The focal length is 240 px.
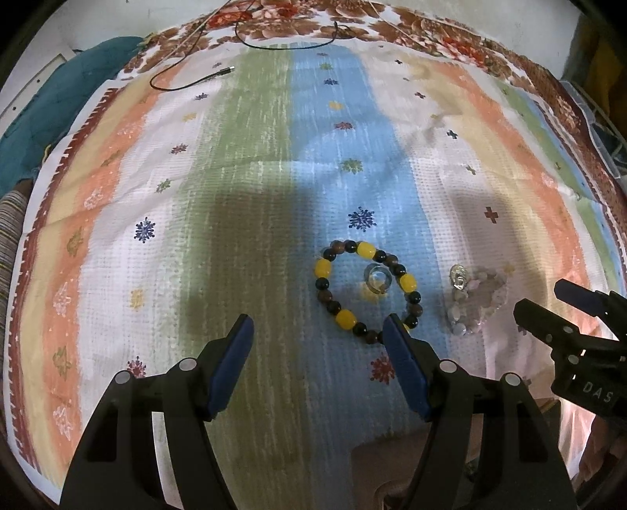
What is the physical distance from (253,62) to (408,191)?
0.35m

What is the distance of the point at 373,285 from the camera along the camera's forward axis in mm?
172

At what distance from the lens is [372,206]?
0.20 m

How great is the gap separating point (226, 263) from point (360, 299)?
101 mm

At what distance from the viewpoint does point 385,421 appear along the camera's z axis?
13.3cm

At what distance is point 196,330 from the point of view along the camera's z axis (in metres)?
0.15

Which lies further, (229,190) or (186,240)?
(229,190)

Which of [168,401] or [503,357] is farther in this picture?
[503,357]

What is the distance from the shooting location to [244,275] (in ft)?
0.55

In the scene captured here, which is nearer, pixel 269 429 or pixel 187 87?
pixel 269 429

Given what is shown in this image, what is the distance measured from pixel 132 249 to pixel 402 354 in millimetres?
215

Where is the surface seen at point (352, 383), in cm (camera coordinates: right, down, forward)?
(2.3, 8.2, 14.4)

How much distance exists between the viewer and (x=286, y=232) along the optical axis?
7.23 inches

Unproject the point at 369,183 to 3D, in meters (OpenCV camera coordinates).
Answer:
(0.046, -0.067, 0.204)

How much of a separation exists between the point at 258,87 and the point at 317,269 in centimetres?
27.5

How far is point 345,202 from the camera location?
0.20m

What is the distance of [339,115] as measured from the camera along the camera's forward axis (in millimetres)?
242

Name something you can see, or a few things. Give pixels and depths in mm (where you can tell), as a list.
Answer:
- small silver ring (377, 277)
- striped cloth (255, 157): 212 mm
- teal cushion (47, 118)
- black cable (225, 71)
- pale pink bead bracelet (476, 300)
